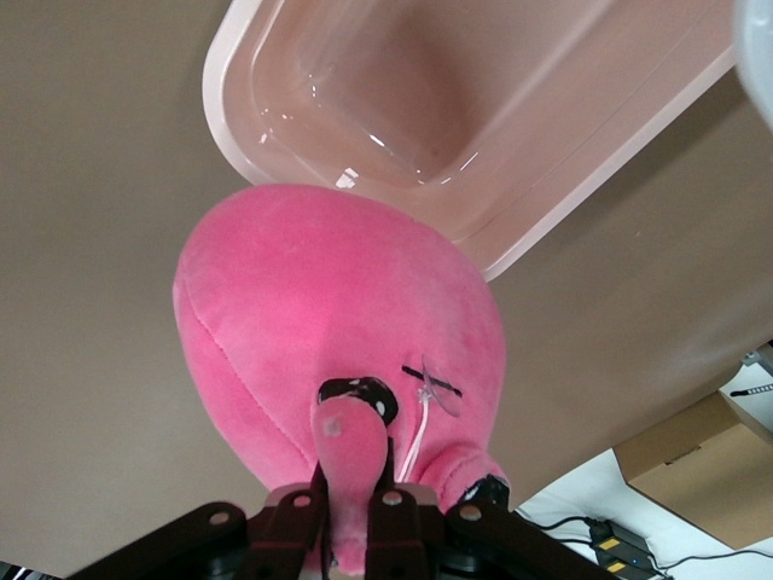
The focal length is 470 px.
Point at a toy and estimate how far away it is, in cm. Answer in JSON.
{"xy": [339, 326], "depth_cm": 16.9}
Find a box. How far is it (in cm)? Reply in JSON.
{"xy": [702, 464], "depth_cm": 60.6}
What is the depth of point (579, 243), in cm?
48.5
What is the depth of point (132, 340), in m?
0.57
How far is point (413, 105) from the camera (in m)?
0.41
